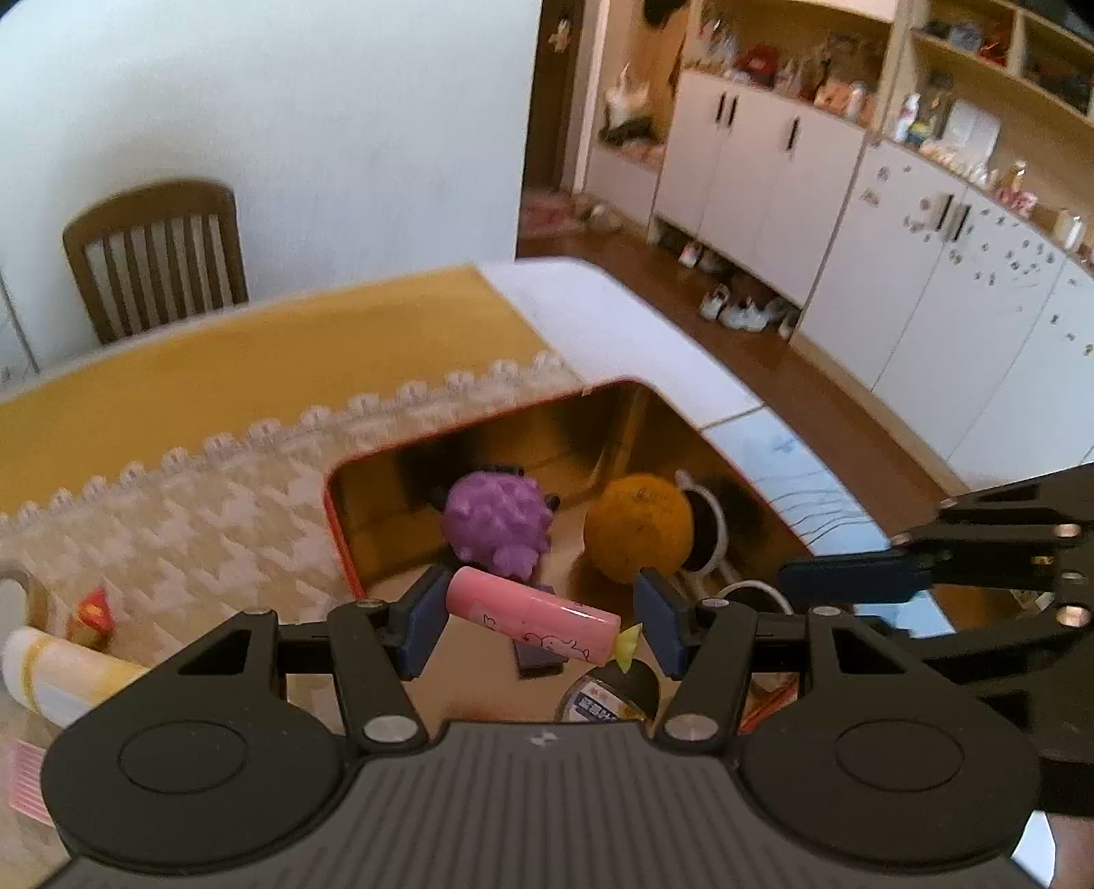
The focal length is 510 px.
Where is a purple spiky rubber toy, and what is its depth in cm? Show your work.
Position in the image: (496, 520)
Endpoints: (444, 509), (548, 535)
Size in pixels = sqrt((548 - 444)^2 + (535 - 509)^2) = 107 px
Physical size ≈ 4.8 cm
Depth = focal length * physical size / size in pixels = 510 * 4.8 / 107 = 22.9 cm
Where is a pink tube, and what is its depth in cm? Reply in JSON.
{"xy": [514, 609], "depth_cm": 14.2}
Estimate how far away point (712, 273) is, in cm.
223.3
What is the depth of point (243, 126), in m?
0.724
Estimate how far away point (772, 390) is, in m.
1.680
